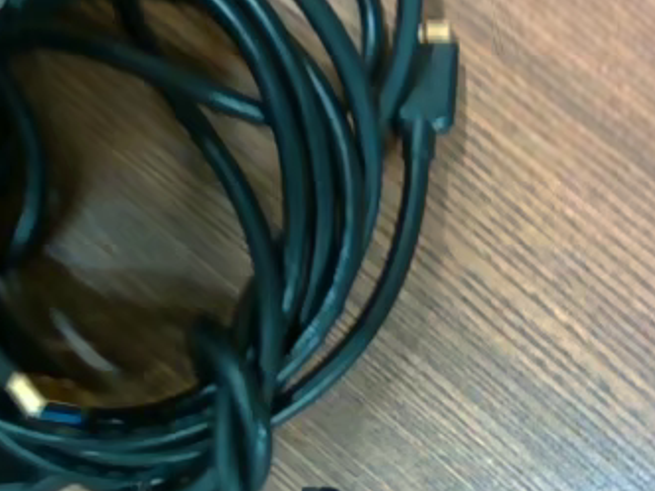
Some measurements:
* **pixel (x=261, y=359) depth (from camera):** 0.137 meters
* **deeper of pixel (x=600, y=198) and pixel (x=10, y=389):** Pixel (x=600, y=198)
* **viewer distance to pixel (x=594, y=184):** 0.170 meters
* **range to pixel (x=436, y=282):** 0.169 meters
